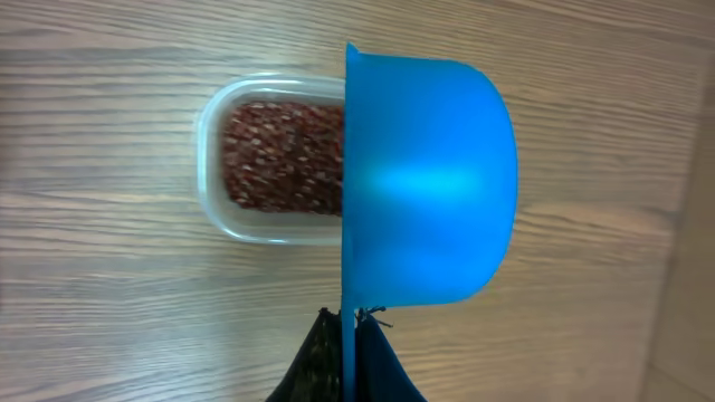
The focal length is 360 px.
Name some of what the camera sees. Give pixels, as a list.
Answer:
- blue scoop (430,183)
- clear plastic tub (212,123)

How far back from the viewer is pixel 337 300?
1.189 ft

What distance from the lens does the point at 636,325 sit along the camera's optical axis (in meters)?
0.49

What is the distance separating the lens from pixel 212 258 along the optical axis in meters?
0.32

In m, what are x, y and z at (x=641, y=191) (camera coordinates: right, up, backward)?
(0.362, 0.010, -0.452)

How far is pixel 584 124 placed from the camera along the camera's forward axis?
0.41 meters

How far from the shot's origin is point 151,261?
0.31m

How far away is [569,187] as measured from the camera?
0.42m

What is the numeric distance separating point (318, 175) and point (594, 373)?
1.561 feet

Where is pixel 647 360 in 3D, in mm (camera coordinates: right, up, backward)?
(416, -228, -510)

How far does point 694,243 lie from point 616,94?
24.0cm

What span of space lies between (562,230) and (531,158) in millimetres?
103

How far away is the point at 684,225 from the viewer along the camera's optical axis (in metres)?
0.48

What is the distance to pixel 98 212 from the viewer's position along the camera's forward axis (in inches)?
11.42

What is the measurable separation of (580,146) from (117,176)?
0.47 meters

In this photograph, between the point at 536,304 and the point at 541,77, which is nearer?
the point at 541,77

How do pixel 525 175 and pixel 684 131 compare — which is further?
pixel 684 131
